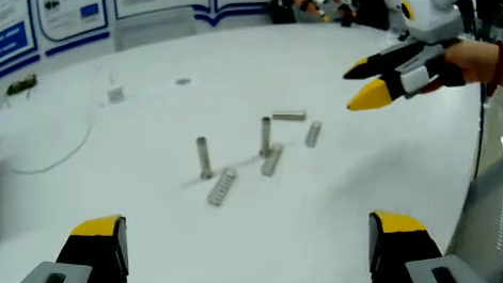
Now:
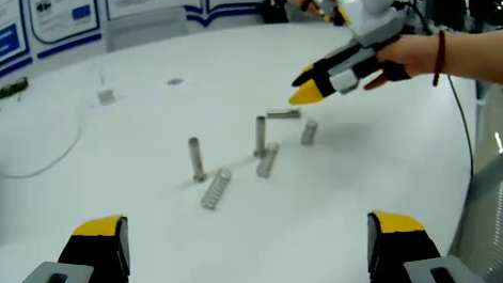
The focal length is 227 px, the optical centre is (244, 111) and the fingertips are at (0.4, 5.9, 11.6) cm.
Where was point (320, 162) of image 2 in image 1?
[324, 163]
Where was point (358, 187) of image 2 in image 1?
[360, 188]
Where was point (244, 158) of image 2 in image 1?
[249, 157]
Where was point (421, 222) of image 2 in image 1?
[422, 222]
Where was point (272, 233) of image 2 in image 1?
[275, 230]
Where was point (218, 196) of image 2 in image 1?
[224, 193]
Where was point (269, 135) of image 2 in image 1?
[274, 135]
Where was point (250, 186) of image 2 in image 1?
[255, 184]
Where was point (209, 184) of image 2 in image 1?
[216, 181]
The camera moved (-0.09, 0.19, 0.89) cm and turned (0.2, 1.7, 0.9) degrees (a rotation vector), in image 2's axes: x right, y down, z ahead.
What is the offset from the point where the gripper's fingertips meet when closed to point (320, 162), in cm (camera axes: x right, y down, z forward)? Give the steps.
Match in image 1: (324, 163)
Lens distortion: small
Without the rotation = (324, 163) rotated by (-0.2, -1.7, -0.9) degrees = (317, 162)
Parallax in x = 317 − 320 = -3 px, too small to triangulate
Estimated depth ≈ 28.3 cm
Right of the camera ≈ 10.1 cm
Down from the camera ≈ 6.8 cm
From the fingertips = (right, down, depth) − fingertips = (10.1, 6.8, 28.3) − (0.4, 5.9, 11.6) = (9.7, 0.9, 16.7) cm
Between the fingers? no
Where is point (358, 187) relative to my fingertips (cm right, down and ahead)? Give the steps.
Match in image 1: (360, 188)
Lens distortion: too large to triangulate
Estimated depth ≈ 23.9 cm
Right of the camera ≈ 13.8 cm
Down from the camera ≈ 9.2 cm
From the fingertips = (right, down, depth) − fingertips = (13.8, 9.2, 23.9) − (0.4, 5.9, 11.6) = (13.4, 3.3, 12.3) cm
Between the fingers? no
